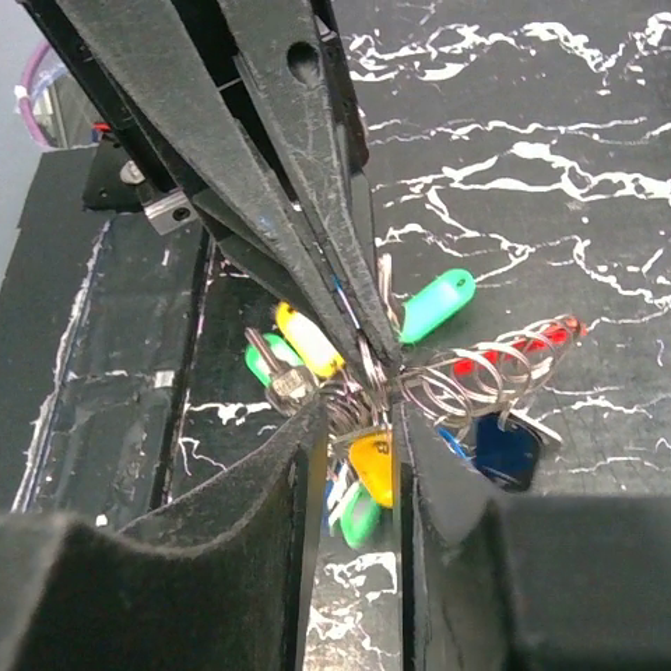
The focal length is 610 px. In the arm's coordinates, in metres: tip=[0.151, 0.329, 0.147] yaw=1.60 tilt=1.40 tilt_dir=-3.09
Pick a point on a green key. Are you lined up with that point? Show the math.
Green key: pixel (446, 294)
Going straight down, the gripper lands at: (406, 533)
Gap right in the picture ≈ 0.025 m
Gap up in the picture ≈ 0.107 m
Picture right, in the arm's axes = (cos(yaw), sin(yaw)) = (cos(1.60), sin(1.60)) = (-0.029, 1.000)
Picture up, in the arm's axes = (-sin(yaw), cos(yaw)) = (-1.000, -0.029)
Move = gap right × picture right + gap up × picture up = 0.025 × (-0.029, 1.000) + 0.107 × (-1.000, -0.029) = (-0.108, 0.022) m
Target = tip + move = (0.151, 0.329) + (-0.108, 0.022) = (0.043, 0.351) m
Length of the move = √((-0.108)² + 0.022²) = 0.110 m
Lined up (within 0.02 m)? 0.110 ≥ 0.02, so no
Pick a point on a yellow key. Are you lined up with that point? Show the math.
Yellow key: pixel (311, 352)
Going straight down, the gripper lands at: (406, 533)
Gap right in the picture ≈ -0.040 m
Gap up in the picture ≈ 0.080 m
Picture right, in the arm's axes = (cos(yaw), sin(yaw)) = (cos(1.60), sin(1.60)) = (-0.029, 1.000)
Picture up, in the arm's axes = (-sin(yaw), cos(yaw)) = (-1.000, -0.029)
Move = gap right × picture right + gap up × picture up = -0.040 × (-0.029, 1.000) + 0.080 × (-1.000, -0.029) = (-0.079, -0.042) m
Target = tip + move = (0.151, 0.329) + (-0.079, -0.042) = (0.072, 0.287) m
Length of the move = √((-0.079)² + (-0.042)²) = 0.089 m
Lined up (within 0.02 m)? 0.089 ≥ 0.02, so no
